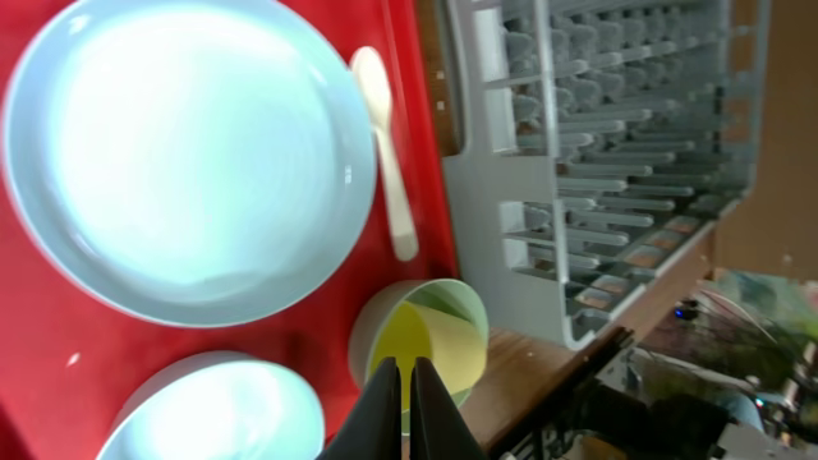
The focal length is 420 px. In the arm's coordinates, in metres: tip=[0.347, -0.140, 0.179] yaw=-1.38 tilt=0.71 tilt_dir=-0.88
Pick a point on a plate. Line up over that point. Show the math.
Plate: pixel (188, 155)
Spot straight below the gripper: (217, 250)
Offset right in the image ≈ -0.013 m
Offset up in the image ≈ 0.055 m
Image right, in the arm's axes = (cos(yaw), sin(yaw)) = (cos(-1.38), sin(-1.38)) = (0.190, -0.982)
Image up, in the arm's axes = (-sin(yaw), cos(yaw)) = (0.982, 0.190)
Move = offset right * image right + offset up * image up = -0.013 * (0.190, -0.982) + 0.055 * (0.982, 0.190) = (0.052, 0.023) m
Target = tip + move = (0.347, -0.140) + (0.052, 0.023) = (0.399, -0.117) m
Distance to move = sqrt(0.052^2 + 0.023^2) = 0.057 m
Already lined up (within 0.02 m)? 0.057 >= 0.02, so no
